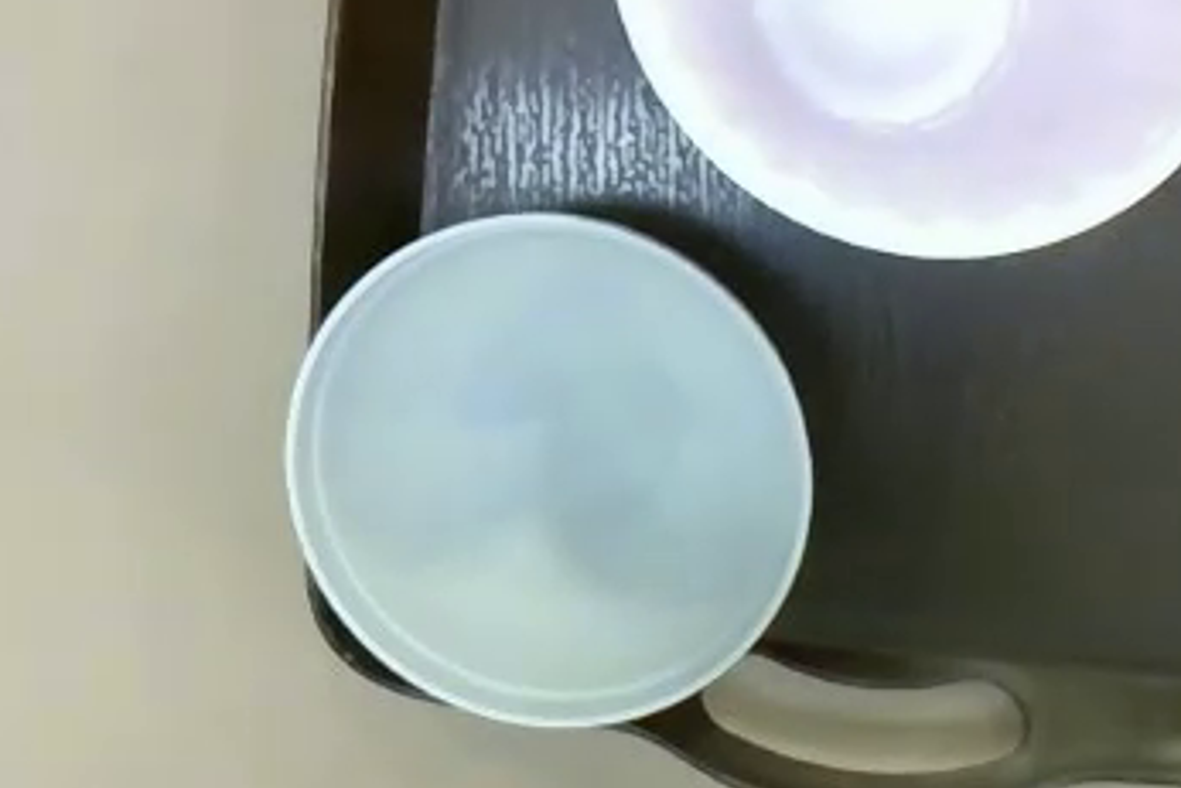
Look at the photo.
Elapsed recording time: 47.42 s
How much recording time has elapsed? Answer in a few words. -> 47.42 seconds
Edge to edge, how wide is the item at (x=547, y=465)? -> 117 mm
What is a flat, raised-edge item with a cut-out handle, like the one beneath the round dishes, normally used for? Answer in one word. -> Carrying
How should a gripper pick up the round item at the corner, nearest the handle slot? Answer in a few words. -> Grip its rim gently, keeping it level.
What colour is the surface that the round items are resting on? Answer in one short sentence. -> It is dark brown or black.
